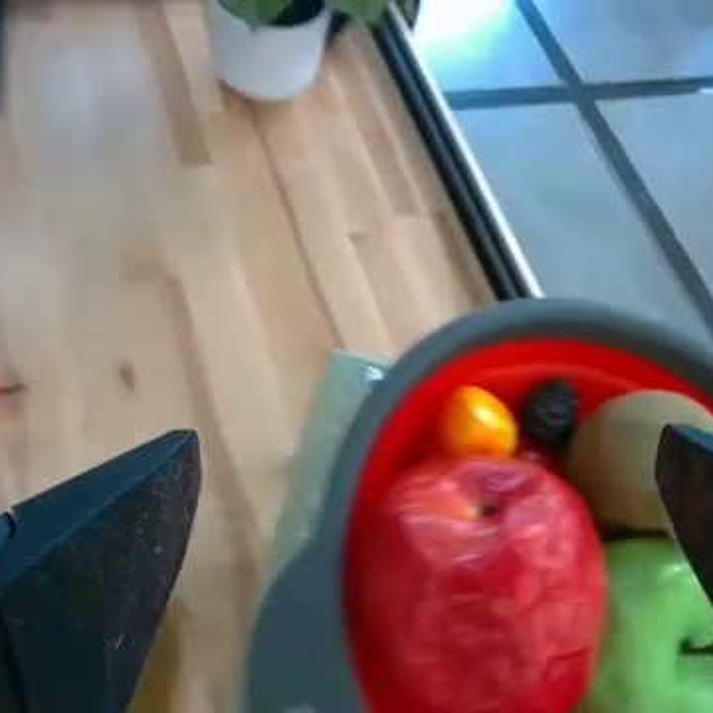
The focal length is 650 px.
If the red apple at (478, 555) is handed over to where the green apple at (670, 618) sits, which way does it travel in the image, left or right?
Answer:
right
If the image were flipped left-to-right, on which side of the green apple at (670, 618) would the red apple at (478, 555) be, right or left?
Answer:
right
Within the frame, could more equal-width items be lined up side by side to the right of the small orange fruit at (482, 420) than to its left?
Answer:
no
